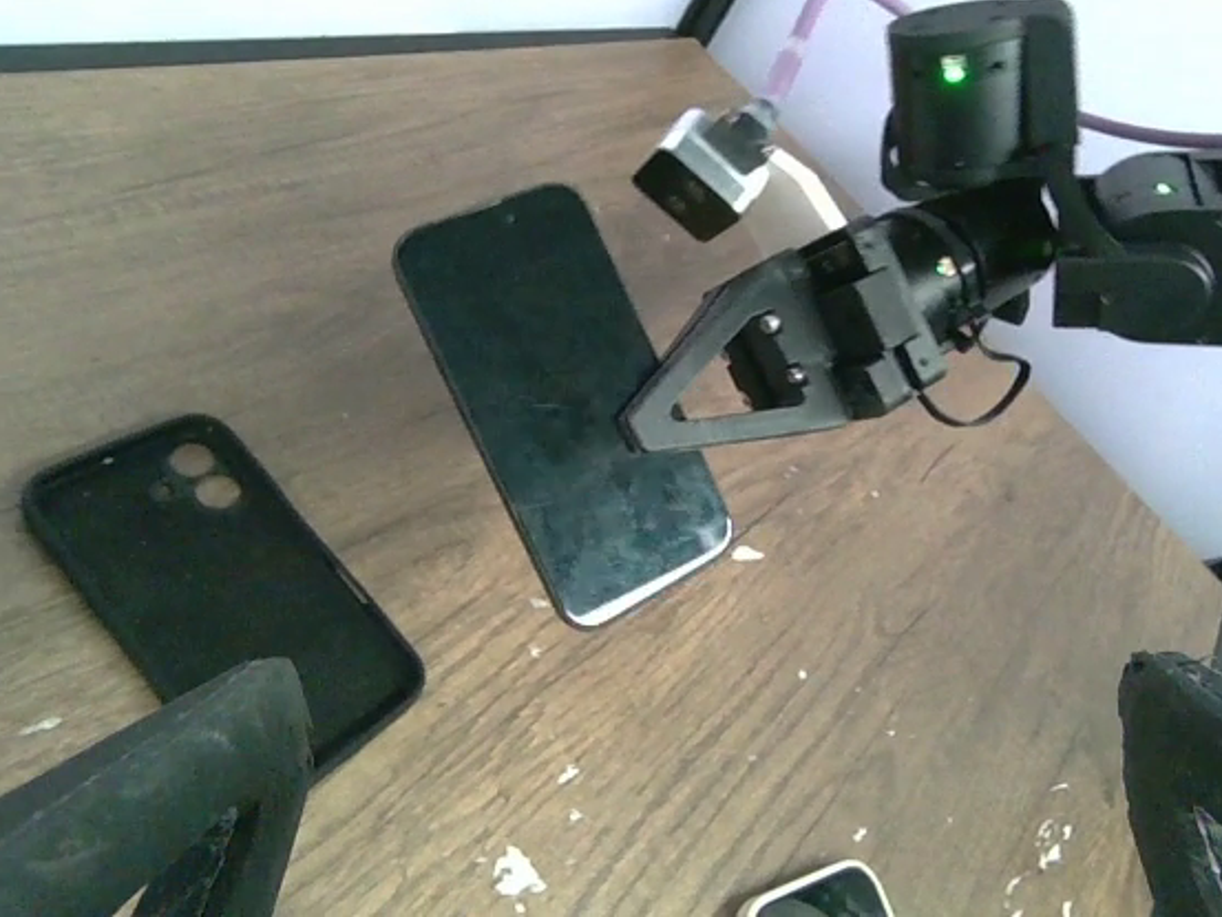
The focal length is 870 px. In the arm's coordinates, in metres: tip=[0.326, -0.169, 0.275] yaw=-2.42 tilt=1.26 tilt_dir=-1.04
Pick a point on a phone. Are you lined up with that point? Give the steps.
Phone: at (515, 297)
Going straight down, the gripper lands: below the image
Error right in the image ≈ -0.010 m
Error up in the image ≈ 0.186 m
Image right, in the arm's axes = (cos(yaw), sin(yaw)) = (cos(-2.42), sin(-2.42)) = (-0.751, -0.661)
Image up, in the arm's axes = (-sin(yaw), cos(yaw)) = (0.661, -0.751)
Move = error right × image right + error up × image up = -0.010 × (-0.751, -0.661) + 0.186 × (0.661, -0.751) = (0.130, -0.133) m
Target = tip + move = (0.326, -0.169) + (0.130, -0.133) = (0.456, -0.302) m
Distance to move = √(0.130² + (-0.133)²) = 0.186 m
Lined up (within 0.02 m)? 0.186 ≥ 0.02, so no
